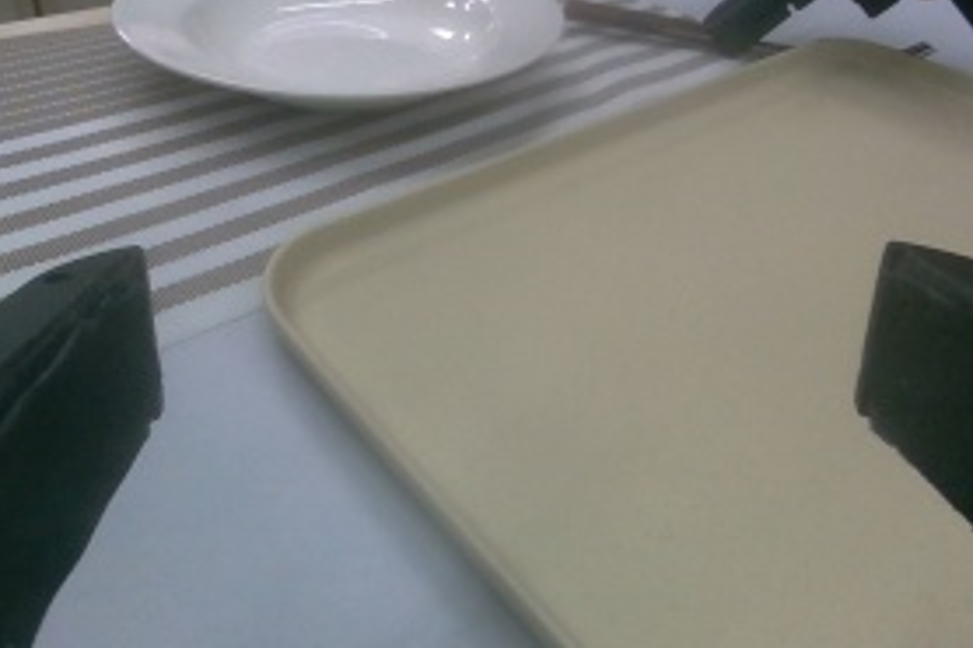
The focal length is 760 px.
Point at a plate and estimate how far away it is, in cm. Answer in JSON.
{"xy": [337, 8], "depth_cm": 42.7}
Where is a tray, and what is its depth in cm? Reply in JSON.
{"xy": [740, 334], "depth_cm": 23.6}
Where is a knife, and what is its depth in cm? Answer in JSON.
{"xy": [635, 22], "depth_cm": 45.9}
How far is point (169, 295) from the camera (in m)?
0.241
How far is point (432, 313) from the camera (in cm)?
23.6
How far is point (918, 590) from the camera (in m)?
0.169
